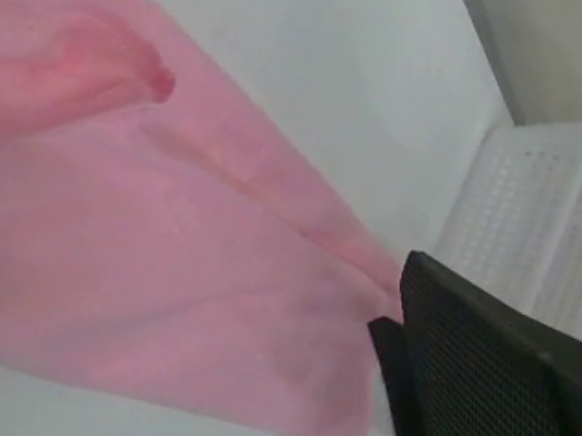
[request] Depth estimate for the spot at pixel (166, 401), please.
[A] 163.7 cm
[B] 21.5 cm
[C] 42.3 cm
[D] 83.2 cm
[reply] C
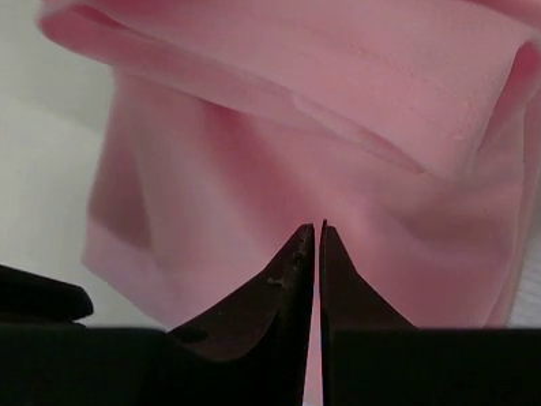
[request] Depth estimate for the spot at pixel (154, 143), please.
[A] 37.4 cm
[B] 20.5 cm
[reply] B
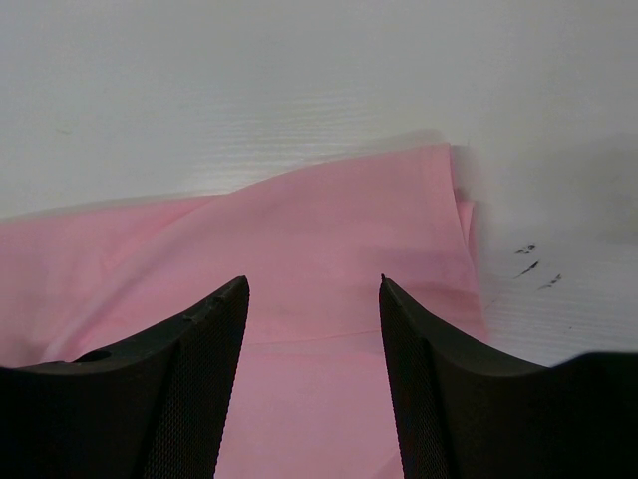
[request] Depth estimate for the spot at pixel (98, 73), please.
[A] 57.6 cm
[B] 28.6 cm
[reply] B
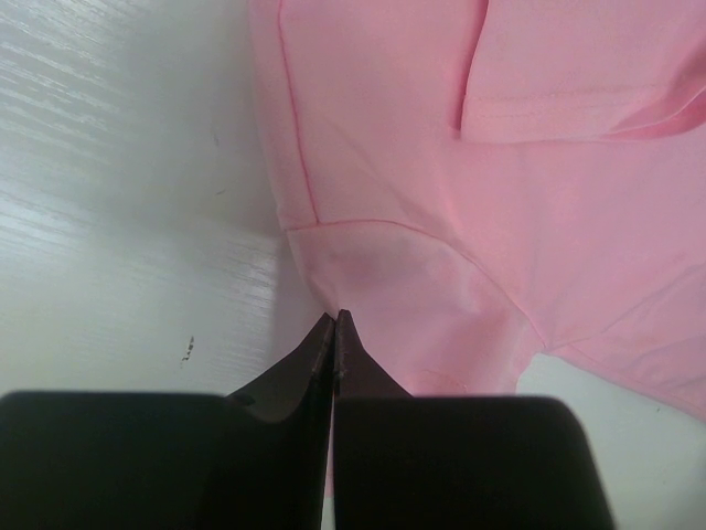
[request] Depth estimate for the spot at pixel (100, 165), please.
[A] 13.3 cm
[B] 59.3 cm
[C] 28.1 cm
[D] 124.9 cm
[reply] A
